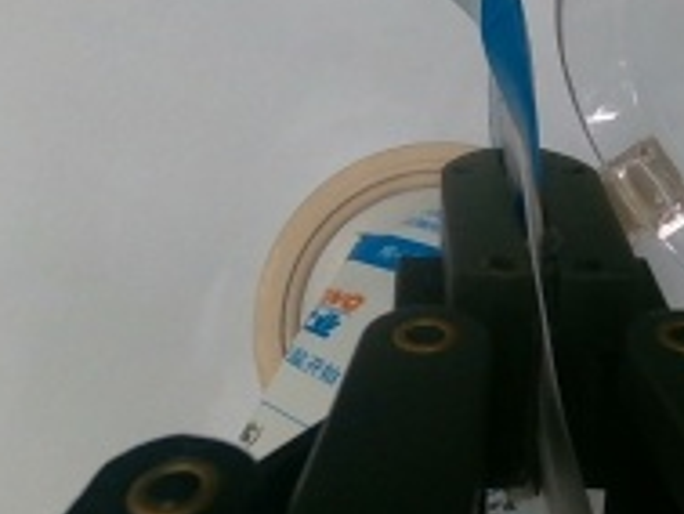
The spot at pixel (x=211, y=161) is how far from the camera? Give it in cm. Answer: 27.1 cm
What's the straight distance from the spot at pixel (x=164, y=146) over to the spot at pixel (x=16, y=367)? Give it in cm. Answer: 8.6 cm
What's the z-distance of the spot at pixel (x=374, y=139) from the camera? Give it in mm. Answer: 265 mm
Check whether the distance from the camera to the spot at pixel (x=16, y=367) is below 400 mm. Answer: yes
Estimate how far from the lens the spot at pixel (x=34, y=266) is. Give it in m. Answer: 0.275 m
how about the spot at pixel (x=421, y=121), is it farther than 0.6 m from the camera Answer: no
